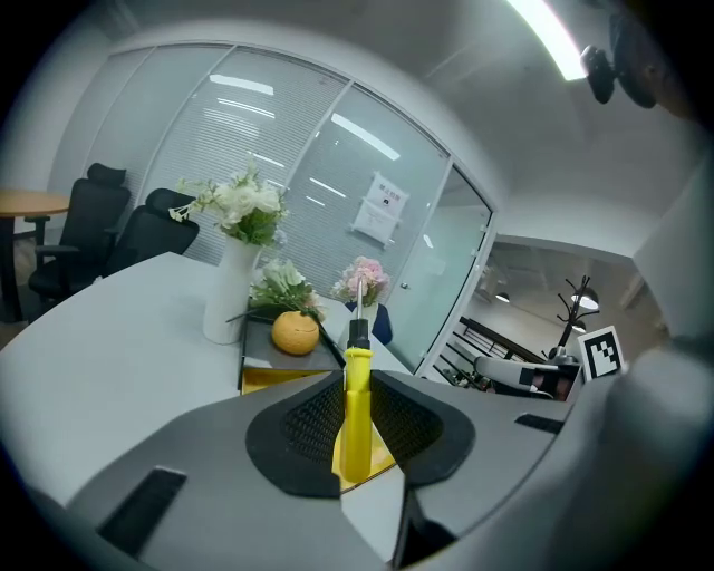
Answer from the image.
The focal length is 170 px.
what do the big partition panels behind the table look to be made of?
They look like glass in slim frames.
Given 0.76 meters, is pixel (x=434, y=178) nearer the camera than that?
No.
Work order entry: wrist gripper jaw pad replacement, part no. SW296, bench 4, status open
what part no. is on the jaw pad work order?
The part number is SW296.
Distance of pixel (x=485, y=273) from the lens?
As far as I can tell, pixel (x=485, y=273) is 3.37 meters from the camera.
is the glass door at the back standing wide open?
No, it looks closed.
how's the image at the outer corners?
Dark, with heavy fisheye vignetting.
Say the depth of the screwdriver at pixel (x=357, y=416).
The screwdriver at pixel (x=357, y=416) is at a depth of 0.10 meters.
